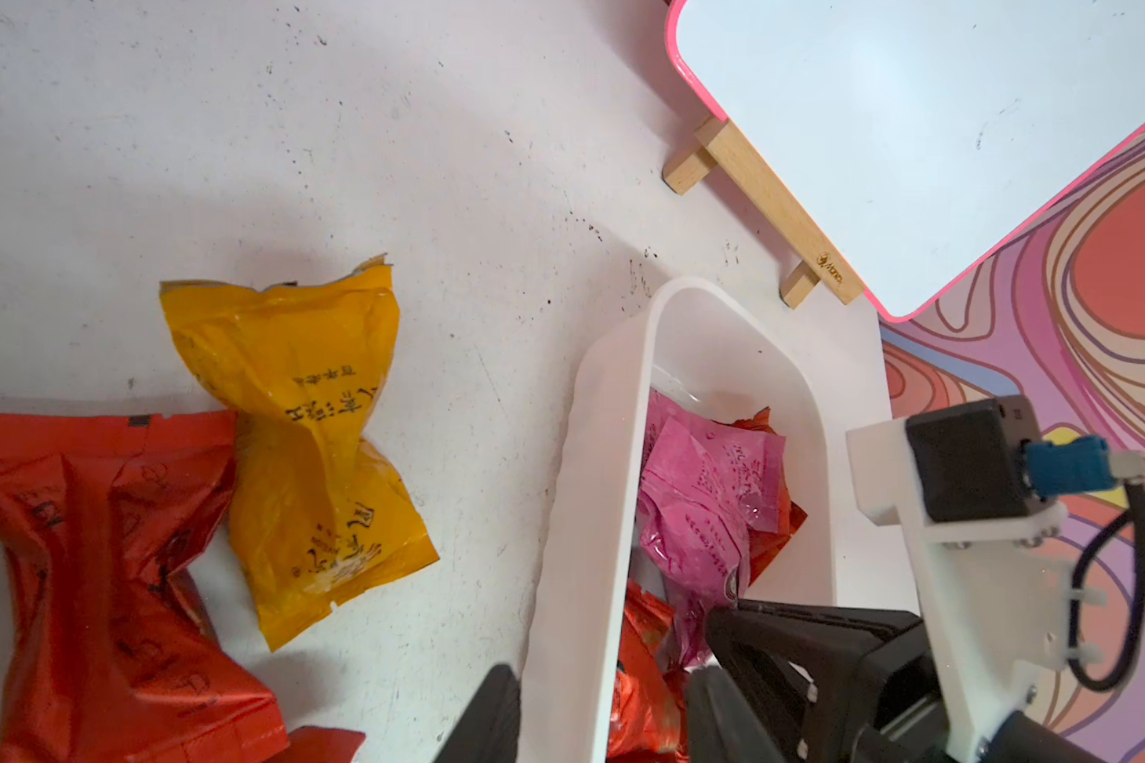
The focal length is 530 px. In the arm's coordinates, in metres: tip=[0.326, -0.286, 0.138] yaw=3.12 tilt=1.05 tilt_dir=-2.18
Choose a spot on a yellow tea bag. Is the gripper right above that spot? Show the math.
Yellow tea bag: at (288, 351)
Going straight down, the gripper lands at: (350, 648)
Error right in the image ≈ -0.046 m
Error up in the image ≈ 0.072 m
Image right, in the arm's axes = (cos(yaw), sin(yaw)) = (cos(3.12), sin(3.12)) = (-1.000, 0.022)
Image up, in the arm's axes = (-sin(yaw), cos(yaw)) = (-0.022, -1.000)
Move = error right × image right + error up × image up = -0.046 × (-1.000, 0.022) + 0.072 × (-0.022, -1.000) = (0.044, -0.073) m
Goal = tip + move = (0.326, -0.286) + (0.044, -0.073) = (0.370, -0.359) m
Distance to move = √(0.044² + (-0.073)²) = 0.085 m
Lined up (within 0.02 m)? 0.085 ≥ 0.02, so no
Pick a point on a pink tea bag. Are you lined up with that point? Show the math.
Pink tea bag: at (691, 521)
Going straight down, the gripper lands at: (350, 648)
Error right in the image ≈ 0.128 m
Error up in the image ≈ 0.047 m
Image right, in the arm's axes = (cos(yaw), sin(yaw)) = (cos(3.12), sin(3.12)) = (-1.000, 0.022)
Image up, in the arm's axes = (-sin(yaw), cos(yaw)) = (-0.022, -1.000)
Move = error right × image right + error up × image up = 0.128 × (-1.000, 0.022) + 0.047 × (-0.022, -1.000) = (-0.129, -0.044) m
Goal = tip + move = (0.326, -0.286) + (-0.129, -0.044) = (0.197, -0.330) m
Distance to move = √((-0.129)² + (-0.044)²) = 0.136 m
Lined up (within 0.02 m)? 0.136 ≥ 0.02, so no
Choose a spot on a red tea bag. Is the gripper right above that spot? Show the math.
Red tea bag: at (132, 721)
Going straight down, the gripper lands at: (350, 648)
Error right in the image ≈ -0.057 m
Error up in the image ≈ -0.009 m
Image right, in the arm's axes = (cos(yaw), sin(yaw)) = (cos(3.12), sin(3.12)) = (-1.000, 0.022)
Image up, in the arm's axes = (-sin(yaw), cos(yaw)) = (-0.022, -1.000)
Move = error right × image right + error up × image up = -0.057 × (-1.000, 0.022) + (-0.009) × (-0.022, -1.000) = (0.057, 0.008) m
Goal = tip + move = (0.326, -0.286) + (0.057, 0.008) = (0.383, -0.278) m
Distance to move = √(0.057² + 0.008²) = 0.058 m
Lined up (within 0.02 m)? 0.058 ≥ 0.02, so no
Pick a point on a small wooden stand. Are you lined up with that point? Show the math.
Small wooden stand: at (722, 148)
Going straight down, the gripper lands at: (350, 648)
Error right in the image ≈ 0.162 m
Error up in the image ≈ 0.262 m
Image right, in the arm's axes = (cos(yaw), sin(yaw)) = (cos(3.12), sin(3.12)) = (-1.000, 0.022)
Image up, in the arm's axes = (-sin(yaw), cos(yaw)) = (-0.022, -1.000)
Move = error right × image right + error up × image up = 0.162 × (-1.000, 0.022) + 0.262 × (-0.022, -1.000) = (-0.168, -0.258) m
Goal = tip + move = (0.326, -0.286) + (-0.168, -0.258) = (0.158, -0.544) m
Distance to move = √((-0.168)² + (-0.258)²) = 0.308 m
Lined up (within 0.02 m)? 0.308 ≥ 0.02, so no
